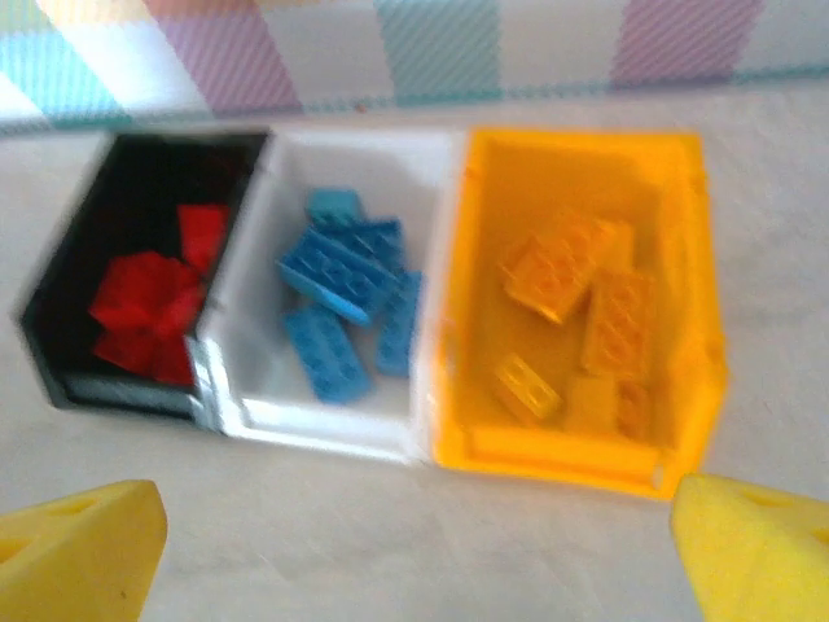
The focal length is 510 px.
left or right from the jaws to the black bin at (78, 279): left
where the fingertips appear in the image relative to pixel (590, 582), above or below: above
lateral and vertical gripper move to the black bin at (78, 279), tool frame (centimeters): left 20.9, then down 4.8
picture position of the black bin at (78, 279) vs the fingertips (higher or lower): higher
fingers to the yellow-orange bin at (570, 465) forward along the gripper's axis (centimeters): 11.7
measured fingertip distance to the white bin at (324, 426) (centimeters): 18.1
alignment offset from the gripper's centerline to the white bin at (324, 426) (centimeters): left 4.6, then down 9.9
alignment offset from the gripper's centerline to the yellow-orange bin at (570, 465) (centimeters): right 7.5, then down 9.9
